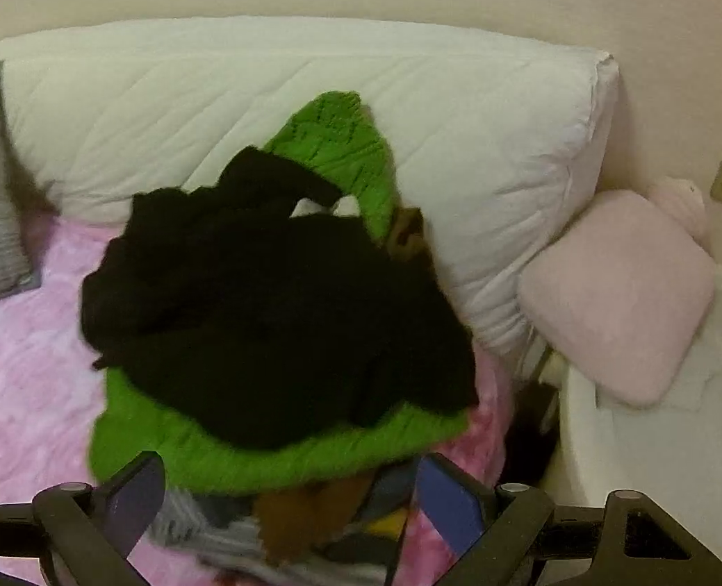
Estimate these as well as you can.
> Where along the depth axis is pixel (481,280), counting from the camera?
18.4 inches
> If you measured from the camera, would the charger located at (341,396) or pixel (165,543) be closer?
charger not found
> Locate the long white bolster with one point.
(292,100)
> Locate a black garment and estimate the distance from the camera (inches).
(292,309), 14.4 inches
